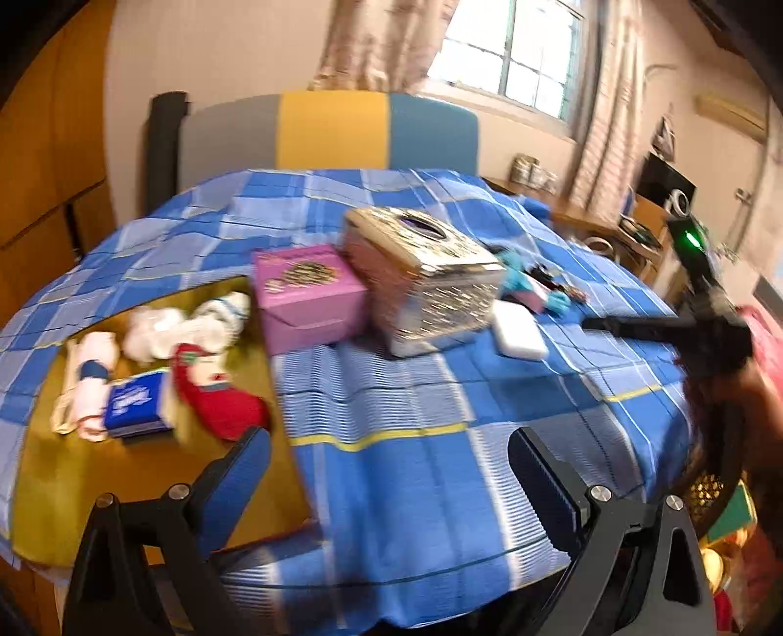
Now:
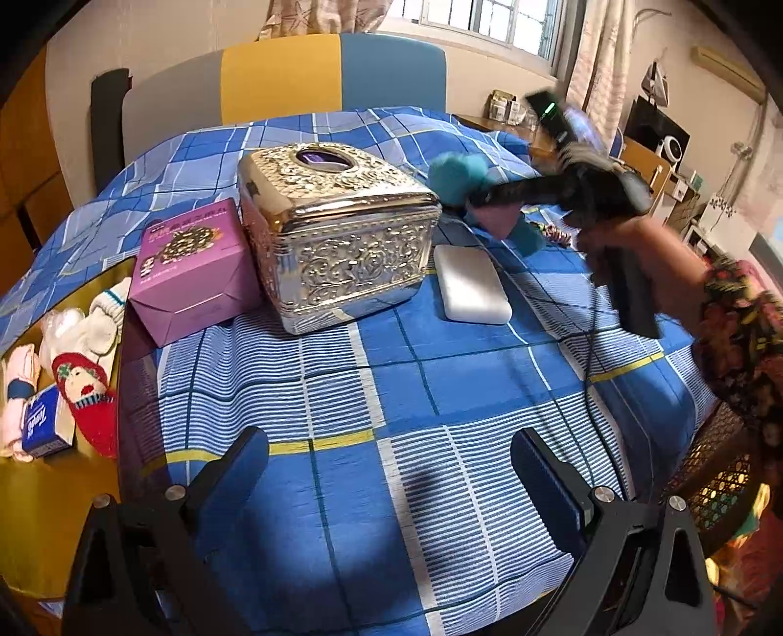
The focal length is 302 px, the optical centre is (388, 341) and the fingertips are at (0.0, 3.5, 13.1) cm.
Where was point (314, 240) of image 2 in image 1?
[431, 288]
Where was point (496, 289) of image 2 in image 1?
[536, 336]
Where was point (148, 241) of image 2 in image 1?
[262, 265]
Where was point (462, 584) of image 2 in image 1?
[531, 528]
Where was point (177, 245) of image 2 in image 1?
[297, 273]
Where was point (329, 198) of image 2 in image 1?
[444, 261]
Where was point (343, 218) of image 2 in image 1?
[452, 276]
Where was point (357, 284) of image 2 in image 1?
[450, 324]
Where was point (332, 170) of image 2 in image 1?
[432, 238]
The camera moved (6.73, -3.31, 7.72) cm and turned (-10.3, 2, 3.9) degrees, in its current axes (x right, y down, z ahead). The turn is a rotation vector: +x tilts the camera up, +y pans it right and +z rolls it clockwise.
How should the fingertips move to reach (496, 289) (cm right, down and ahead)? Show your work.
Match in image 1: (536, 336)
Lens distortion: too large to triangulate
Depth by eye ≈ 25.9 cm
Right of the camera ≈ 9.8 cm
Down from the camera ≈ -4.7 cm
Offset = (right, down, depth) − fingertips = (9.8, -4.7, 25.9) − (0.0, 3.5, 13.1) = (9.8, -8.2, 12.8) cm
Would the fingertips close on that exact spot? no
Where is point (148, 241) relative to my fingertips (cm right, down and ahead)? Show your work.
Match in image 1: (262, 265)
Lens distortion: too large to triangulate
Depth by eye ≈ 20.2 cm
Right of the camera ≈ -22.4 cm
Down from the camera ≈ -9.4 cm
Offset = (right, down, depth) − fingertips = (-22.4, -9.4, 20.2) − (0.0, 3.5, 13.1) = (-22.4, -12.9, 7.1) cm
Would the fingertips close on that exact spot? no
